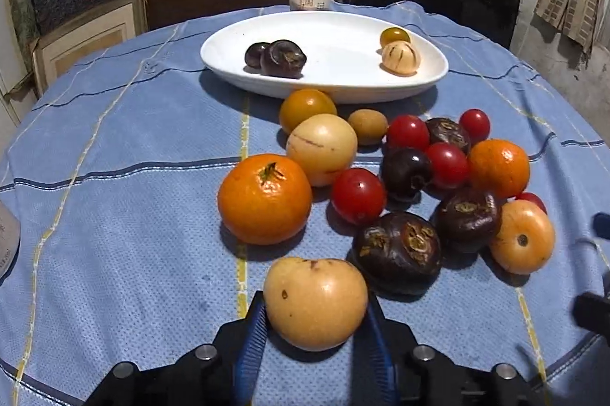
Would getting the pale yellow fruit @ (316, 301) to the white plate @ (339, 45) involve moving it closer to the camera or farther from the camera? Farther.
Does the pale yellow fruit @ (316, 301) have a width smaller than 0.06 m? Yes.
